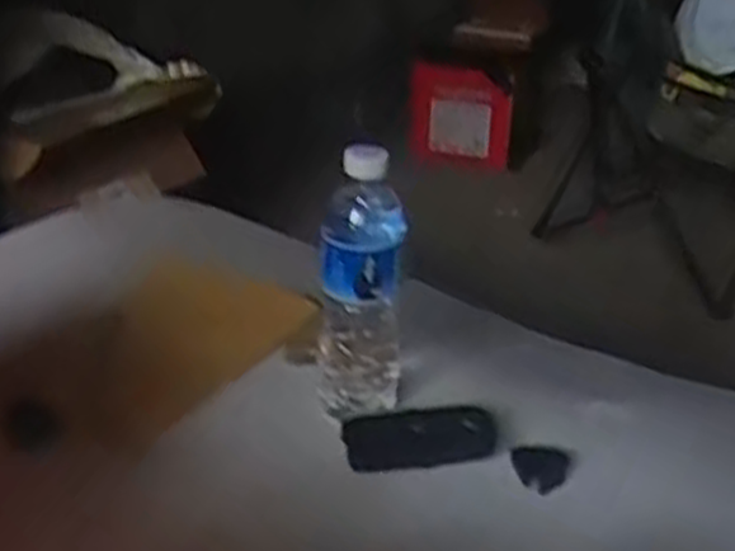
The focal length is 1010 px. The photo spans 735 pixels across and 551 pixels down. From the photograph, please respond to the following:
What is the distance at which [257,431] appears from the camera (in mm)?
734

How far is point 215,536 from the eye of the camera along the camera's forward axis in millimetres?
705

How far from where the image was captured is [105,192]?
1.51 m

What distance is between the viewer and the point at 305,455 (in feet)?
2.39

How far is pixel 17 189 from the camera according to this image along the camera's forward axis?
144.2cm

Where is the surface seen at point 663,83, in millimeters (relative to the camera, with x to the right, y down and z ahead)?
(493, -320, 1691)

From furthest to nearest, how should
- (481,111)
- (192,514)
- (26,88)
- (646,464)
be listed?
1. (481,111)
2. (26,88)
3. (646,464)
4. (192,514)

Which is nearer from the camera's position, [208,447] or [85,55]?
[208,447]

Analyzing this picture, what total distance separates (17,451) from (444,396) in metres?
0.39

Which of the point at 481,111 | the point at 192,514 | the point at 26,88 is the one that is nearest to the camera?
the point at 192,514

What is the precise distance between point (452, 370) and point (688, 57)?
3.282 feet

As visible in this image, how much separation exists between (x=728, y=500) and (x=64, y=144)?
104.7 centimetres

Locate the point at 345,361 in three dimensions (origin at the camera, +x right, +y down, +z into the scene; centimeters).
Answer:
(-1.7, 6.6, 78.0)

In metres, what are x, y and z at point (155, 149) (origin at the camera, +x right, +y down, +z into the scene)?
(-0.329, -0.196, 1.570)

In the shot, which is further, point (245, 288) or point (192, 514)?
point (245, 288)

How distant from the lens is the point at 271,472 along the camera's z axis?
70.8 centimetres

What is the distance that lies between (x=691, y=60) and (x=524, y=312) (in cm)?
84.4

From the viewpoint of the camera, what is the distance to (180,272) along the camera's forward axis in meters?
1.07

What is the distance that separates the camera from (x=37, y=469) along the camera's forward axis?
77.5cm

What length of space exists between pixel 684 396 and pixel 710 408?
0.99 inches

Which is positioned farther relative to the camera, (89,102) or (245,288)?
(89,102)

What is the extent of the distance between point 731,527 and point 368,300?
411 millimetres

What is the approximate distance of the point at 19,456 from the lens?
77.9 cm
